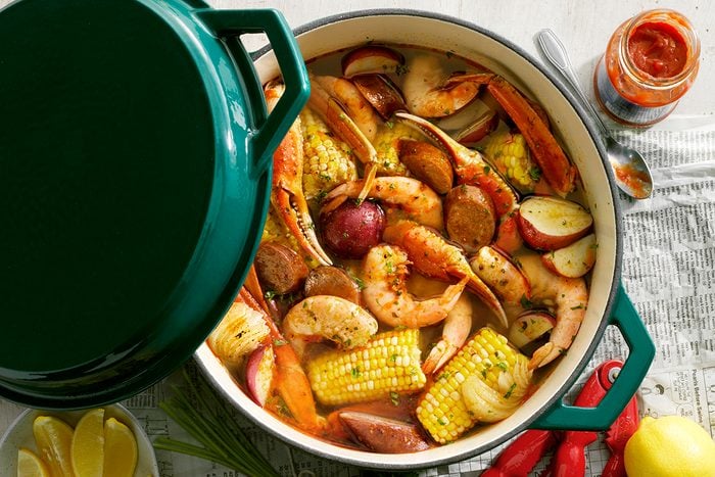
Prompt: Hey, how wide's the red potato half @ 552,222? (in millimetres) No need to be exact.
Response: The physical width of the red potato half @ 552,222 comes out to 34 mm.

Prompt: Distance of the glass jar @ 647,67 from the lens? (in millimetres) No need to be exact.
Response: The distance between the lens and the glass jar @ 647,67 is 787 mm.

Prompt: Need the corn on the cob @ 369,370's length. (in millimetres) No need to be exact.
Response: The physical length of the corn on the cob @ 369,370 comes to roughly 74 mm.

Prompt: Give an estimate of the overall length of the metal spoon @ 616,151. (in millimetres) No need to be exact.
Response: End to end, the metal spoon @ 616,151 spans about 137 mm.

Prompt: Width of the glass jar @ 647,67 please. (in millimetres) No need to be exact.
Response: The estimated width of the glass jar @ 647,67 is 62 mm.

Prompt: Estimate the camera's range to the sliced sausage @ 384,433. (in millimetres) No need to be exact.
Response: From the lens, the sliced sausage @ 384,433 is about 750 mm away.

